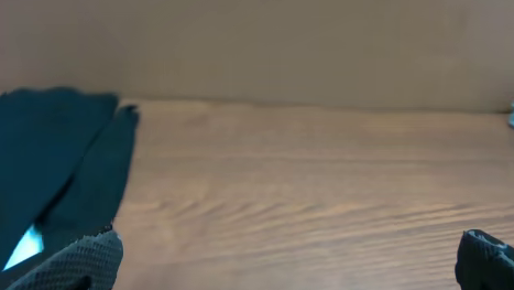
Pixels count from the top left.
Q: Need the left-right offset of the black garment located at column 32, row 160 wrt the fingertips. [cm] Just the number. Positive means right.
A: -29.2
Q: How far is the black garment located at column 32, row 160 beyond where the jaws currently end, along the gripper axis, in cm? Just the number.
A: 26.7
